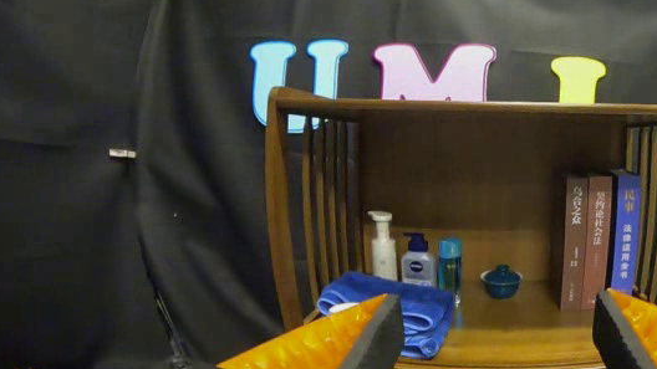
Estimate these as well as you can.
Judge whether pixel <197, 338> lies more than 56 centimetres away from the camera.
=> yes
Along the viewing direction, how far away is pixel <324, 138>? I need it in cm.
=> 64.6
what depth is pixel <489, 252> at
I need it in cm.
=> 75.7
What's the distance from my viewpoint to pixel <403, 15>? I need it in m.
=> 1.070
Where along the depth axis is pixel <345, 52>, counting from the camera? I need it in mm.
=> 1126
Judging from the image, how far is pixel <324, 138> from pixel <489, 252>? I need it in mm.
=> 415
